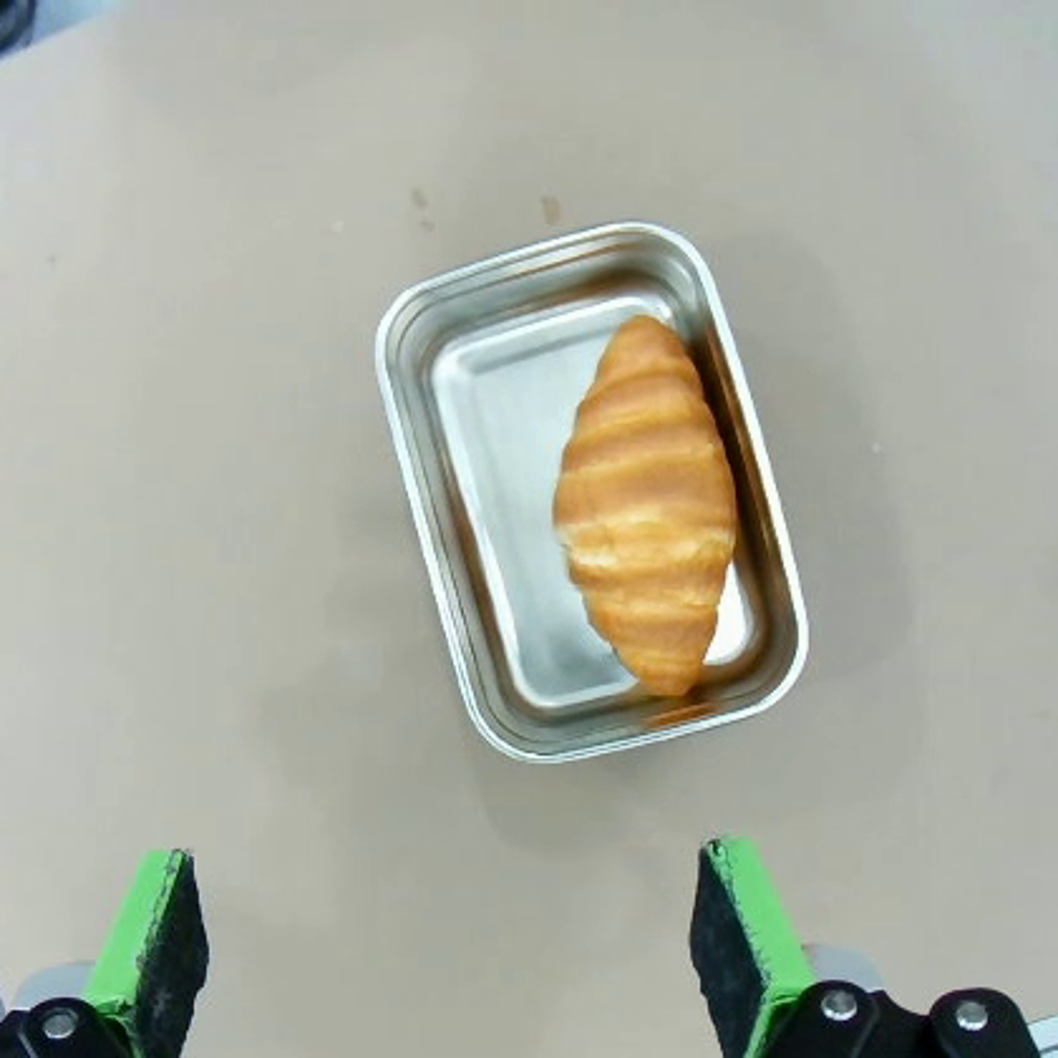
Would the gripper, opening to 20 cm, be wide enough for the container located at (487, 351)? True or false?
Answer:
True
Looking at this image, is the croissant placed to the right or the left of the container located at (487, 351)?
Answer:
Right
